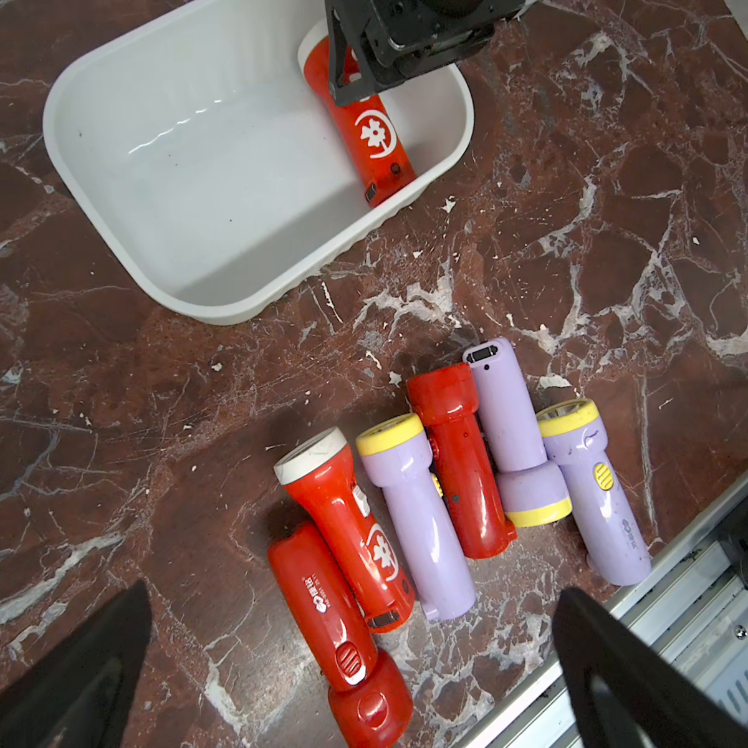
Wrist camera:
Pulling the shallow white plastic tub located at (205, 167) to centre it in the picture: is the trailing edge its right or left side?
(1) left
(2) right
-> 1
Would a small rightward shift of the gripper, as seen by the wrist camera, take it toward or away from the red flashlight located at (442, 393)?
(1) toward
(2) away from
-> 1
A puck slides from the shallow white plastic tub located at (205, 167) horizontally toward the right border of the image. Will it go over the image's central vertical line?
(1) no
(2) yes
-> 2
